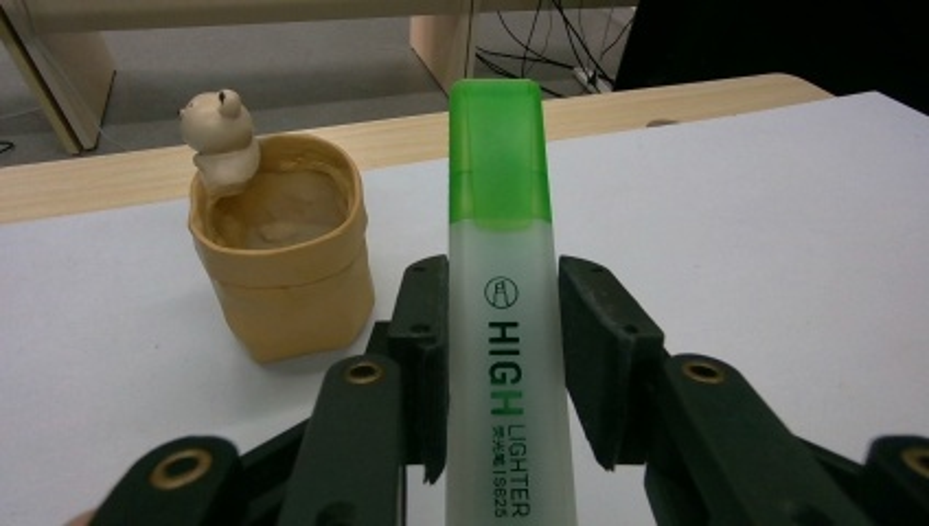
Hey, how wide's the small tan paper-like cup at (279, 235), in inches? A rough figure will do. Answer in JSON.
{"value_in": 2}
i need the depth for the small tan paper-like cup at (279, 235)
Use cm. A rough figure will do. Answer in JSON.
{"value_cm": 25}
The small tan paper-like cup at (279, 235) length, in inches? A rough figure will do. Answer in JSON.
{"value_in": 4}
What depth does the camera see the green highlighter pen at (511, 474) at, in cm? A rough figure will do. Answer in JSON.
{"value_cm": 8}
